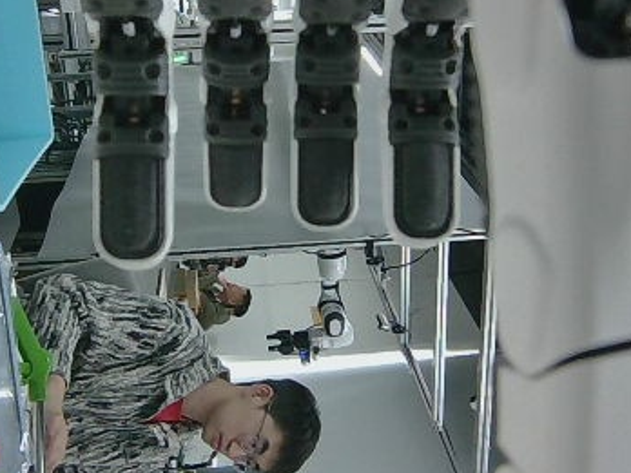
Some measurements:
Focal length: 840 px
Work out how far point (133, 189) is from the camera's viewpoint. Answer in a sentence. The camera sees point (133, 189) at a depth of 19.0 cm.
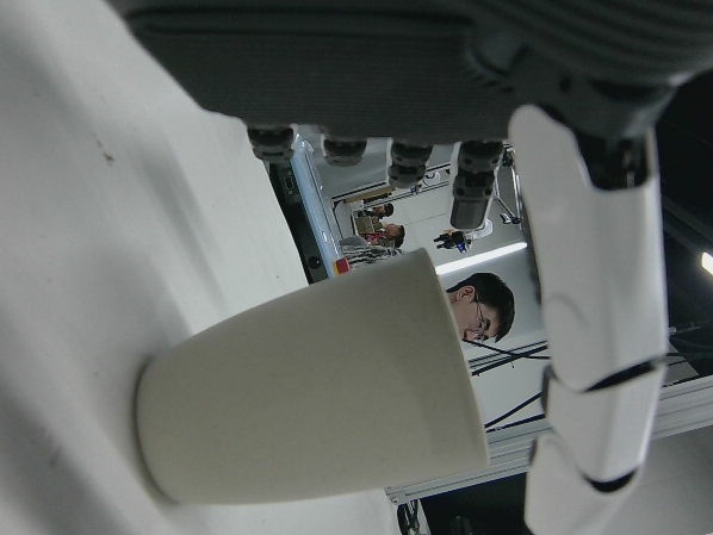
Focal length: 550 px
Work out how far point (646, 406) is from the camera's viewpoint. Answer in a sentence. The camera sees point (646, 406) at a depth of 8.6 cm.
